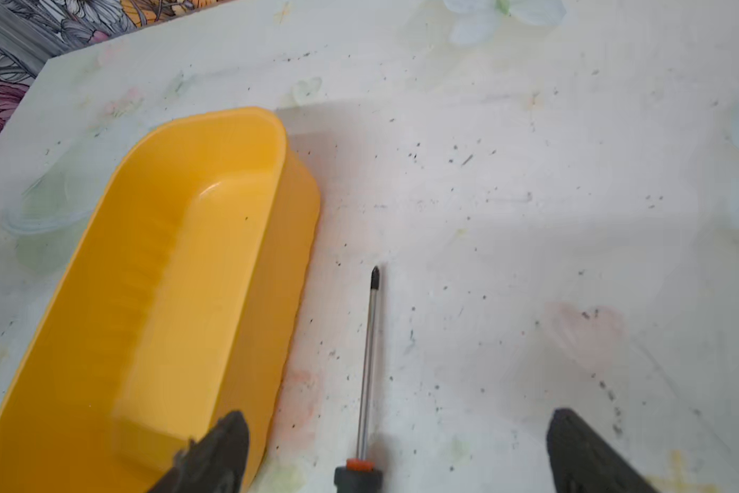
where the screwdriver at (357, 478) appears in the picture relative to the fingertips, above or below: below
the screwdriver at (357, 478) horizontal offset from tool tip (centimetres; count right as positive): -2.0
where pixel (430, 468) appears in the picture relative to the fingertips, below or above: below
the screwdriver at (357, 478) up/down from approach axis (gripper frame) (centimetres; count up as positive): -10.1
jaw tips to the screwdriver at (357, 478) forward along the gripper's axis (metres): 0.045
